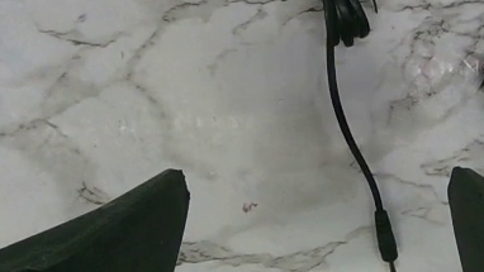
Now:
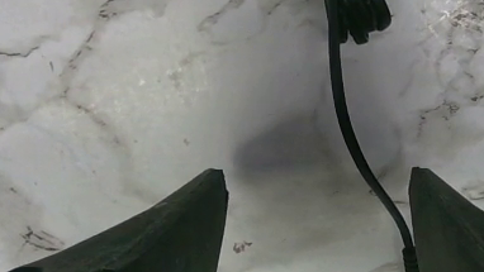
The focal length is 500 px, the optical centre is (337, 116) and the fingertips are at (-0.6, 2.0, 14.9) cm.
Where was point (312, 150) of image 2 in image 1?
[309, 129]
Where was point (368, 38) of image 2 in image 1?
[353, 42]
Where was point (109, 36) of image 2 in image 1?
[167, 34]
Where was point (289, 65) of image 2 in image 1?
[296, 62]
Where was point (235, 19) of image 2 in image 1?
[259, 27]
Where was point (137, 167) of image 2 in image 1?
[175, 137]
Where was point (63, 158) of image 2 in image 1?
[120, 127]
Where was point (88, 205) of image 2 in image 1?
[132, 166]
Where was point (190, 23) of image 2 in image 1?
[227, 28]
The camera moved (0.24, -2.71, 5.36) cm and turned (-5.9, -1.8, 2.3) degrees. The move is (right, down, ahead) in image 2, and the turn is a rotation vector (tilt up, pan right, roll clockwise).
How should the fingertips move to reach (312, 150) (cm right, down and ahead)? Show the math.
Match in image 1: (309, 129)
Lens distortion: small
Without the rotation = (309, 129) rotated by (5.9, 1.8, -2.3) degrees = (324, 78)
Parallax in y = 78 - 150 = -72 px
Pixels from centre = 78 - 116 = -38 px
Depth = (focal length * move down - pixels from centre * move ahead) / parallax = (500 * (-2.71) - (-38) * 5.36) / (-72) = (-1355 - (-203.68)) / (-72) = -1151.32 / (-72) = 16.0 cm
Right of the camera = (x - centre x) * depth / focal length = (312 - 337) * 16.0 / 500 = -0.8 cm
Down from the camera = (y - centre y) * depth / focal length = (150 - 116) * 16.0 / 500 = 1.1 cm
Offset = (right, down, depth) - fingertips = (-0.8, 1.1, 16.0) - (-0.6, 2.0, 14.9) = (-0.2, -0.9, 1.1) cm
Between the fingers? maybe
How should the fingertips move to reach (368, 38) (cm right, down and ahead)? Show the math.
Match in image 1: (353, 42)
Lens distortion: small
Without the rotation = (353, 42) rotated by (5.9, 1.8, -2.3) degrees = (365, -13)
Parallax in y = -13 - 38 = -51 px
Pixels from centre = -13 - 116 = -129 px
Depth = (focal length * move down - pixels from centre * move ahead) / parallax = (500 * (-2.71) - (-129) * 5.36) / (-51) = (-1355 - (-691.44)) / (-51) = -663.56 / (-51) = 13.0 cm
Right of the camera = (x - centre x) * depth / focal length = (368 - 337) * 13.0 / 500 = 0.8 cm
Down from the camera = (y - centre y) * depth / focal length = (38 - 116) * 13.0 / 500 = -2.0 cm
Offset = (right, down, depth) - fingertips = (0.8, -2.0, 13.0) - (-0.6, 2.0, 14.9) = (1.4, -4.0, -1.9) cm
Between the fingers? no
